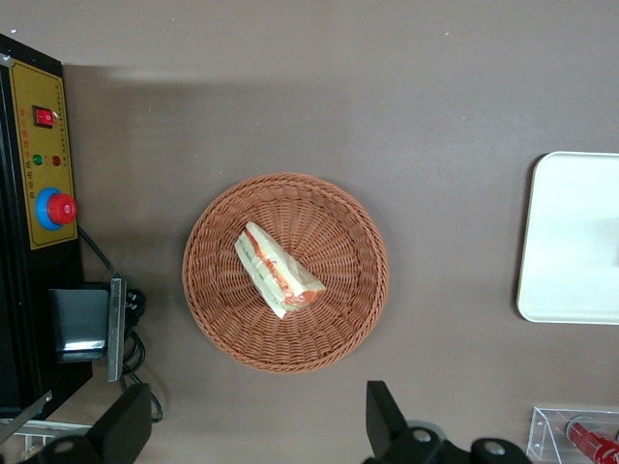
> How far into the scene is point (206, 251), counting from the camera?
21.6 inches
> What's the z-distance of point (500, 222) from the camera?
22.7 inches
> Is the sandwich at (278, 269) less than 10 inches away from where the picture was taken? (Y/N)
N
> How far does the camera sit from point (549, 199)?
22.3 inches
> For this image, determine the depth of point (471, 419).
24.8 inches
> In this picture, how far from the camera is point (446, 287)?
23.3 inches
